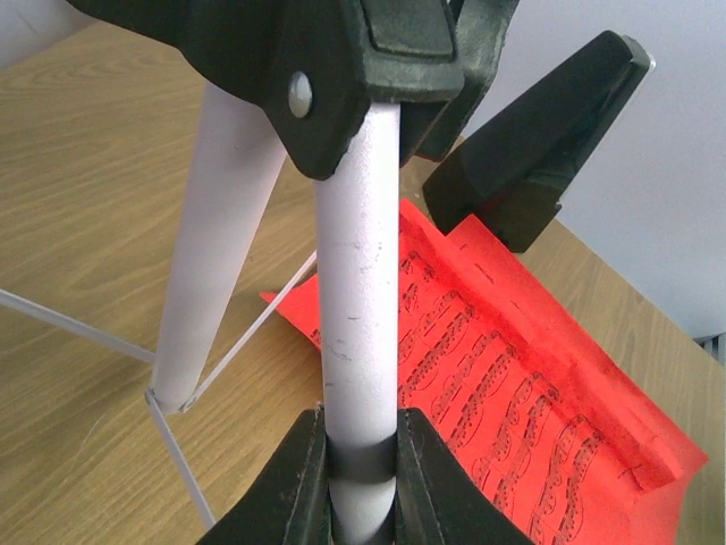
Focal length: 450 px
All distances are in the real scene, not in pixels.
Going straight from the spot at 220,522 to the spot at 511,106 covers 0.400 m.
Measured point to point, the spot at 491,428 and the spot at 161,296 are 0.244 m apart.
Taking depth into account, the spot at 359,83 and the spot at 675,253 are 0.616 m apart.
